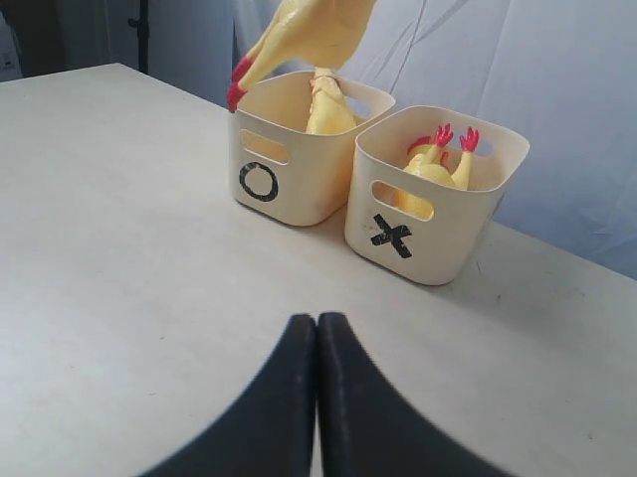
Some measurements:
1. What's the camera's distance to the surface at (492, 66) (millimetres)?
About 809 mm.
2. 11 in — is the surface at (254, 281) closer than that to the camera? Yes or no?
No.
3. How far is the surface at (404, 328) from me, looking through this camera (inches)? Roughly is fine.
About 21 in.
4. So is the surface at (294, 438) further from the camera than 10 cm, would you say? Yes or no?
No.
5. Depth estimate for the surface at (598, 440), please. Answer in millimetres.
About 444 mm.
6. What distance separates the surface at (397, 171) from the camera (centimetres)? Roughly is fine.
About 53 cm.
